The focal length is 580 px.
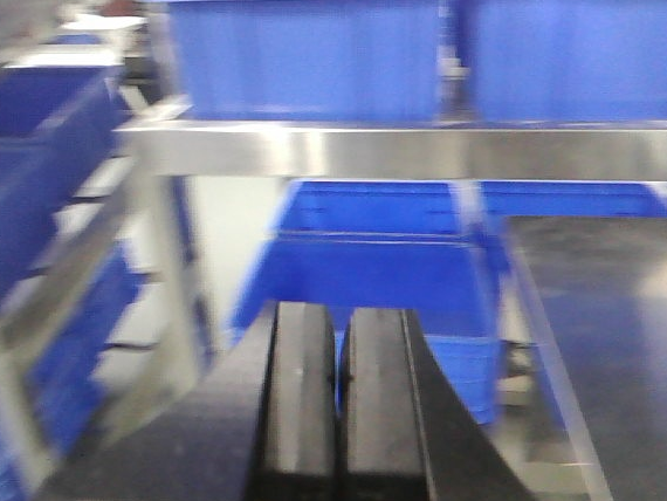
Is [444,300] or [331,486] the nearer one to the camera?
[331,486]

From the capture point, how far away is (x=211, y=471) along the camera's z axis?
6.6 centimetres

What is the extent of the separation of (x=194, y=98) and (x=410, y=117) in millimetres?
268

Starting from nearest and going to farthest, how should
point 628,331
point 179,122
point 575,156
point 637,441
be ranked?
point 637,441, point 628,331, point 575,156, point 179,122

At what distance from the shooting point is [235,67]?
664 millimetres

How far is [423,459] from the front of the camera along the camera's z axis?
0.08 m

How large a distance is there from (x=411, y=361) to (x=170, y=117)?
716 mm

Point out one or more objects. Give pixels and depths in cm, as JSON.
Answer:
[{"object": "shelf rail", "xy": [408, 151], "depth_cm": 68.2}]

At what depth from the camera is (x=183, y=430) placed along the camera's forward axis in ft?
0.24

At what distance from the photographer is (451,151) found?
66.9 centimetres

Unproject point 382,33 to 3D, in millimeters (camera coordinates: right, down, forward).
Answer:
(55, -248, 649)

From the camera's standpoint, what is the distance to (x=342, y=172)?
27.52 inches

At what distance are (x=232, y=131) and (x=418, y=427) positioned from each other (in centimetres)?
65.3

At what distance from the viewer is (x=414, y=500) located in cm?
7.4

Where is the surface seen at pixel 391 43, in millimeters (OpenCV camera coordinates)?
(66, -238, 654)

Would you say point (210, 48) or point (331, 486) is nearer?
point (331, 486)

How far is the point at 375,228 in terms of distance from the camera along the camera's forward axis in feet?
4.13

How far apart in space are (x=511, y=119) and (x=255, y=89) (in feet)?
1.00
